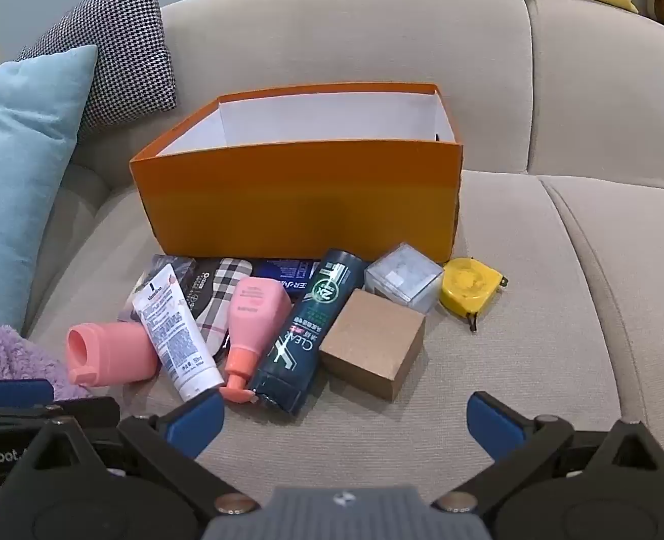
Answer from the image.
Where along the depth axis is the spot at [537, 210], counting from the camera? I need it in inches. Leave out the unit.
15.4
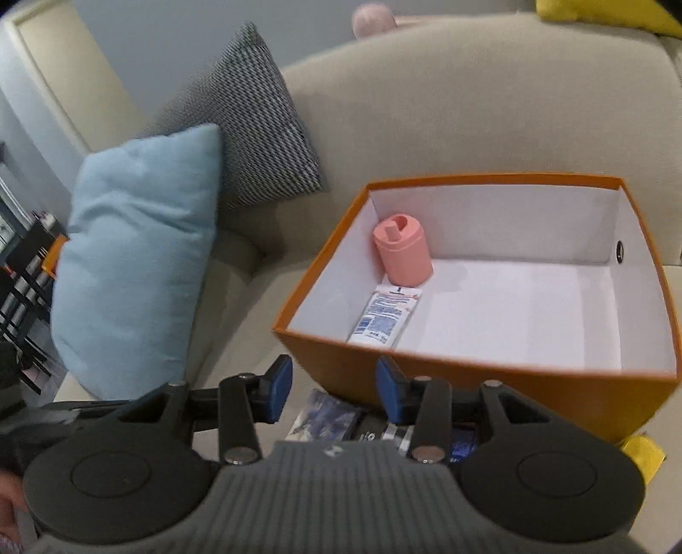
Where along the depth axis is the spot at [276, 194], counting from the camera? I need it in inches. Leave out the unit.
16.3
